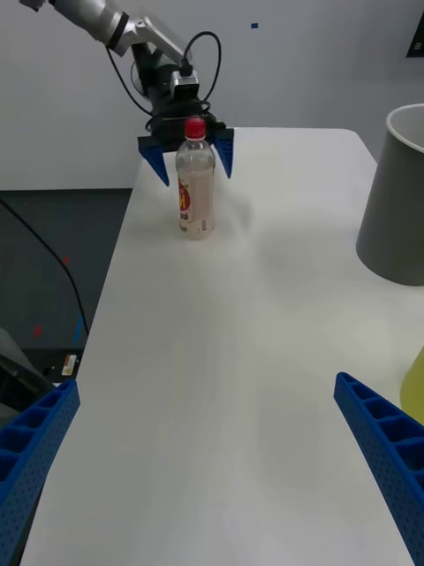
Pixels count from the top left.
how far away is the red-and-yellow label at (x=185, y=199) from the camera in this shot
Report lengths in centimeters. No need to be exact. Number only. 54
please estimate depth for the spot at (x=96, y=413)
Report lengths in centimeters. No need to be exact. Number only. 38
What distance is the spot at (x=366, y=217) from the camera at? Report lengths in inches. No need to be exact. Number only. 22
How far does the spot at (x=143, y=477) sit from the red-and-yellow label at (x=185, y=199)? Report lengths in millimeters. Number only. 382
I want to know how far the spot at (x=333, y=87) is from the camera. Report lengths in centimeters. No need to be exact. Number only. 162
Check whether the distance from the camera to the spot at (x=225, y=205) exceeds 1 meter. No
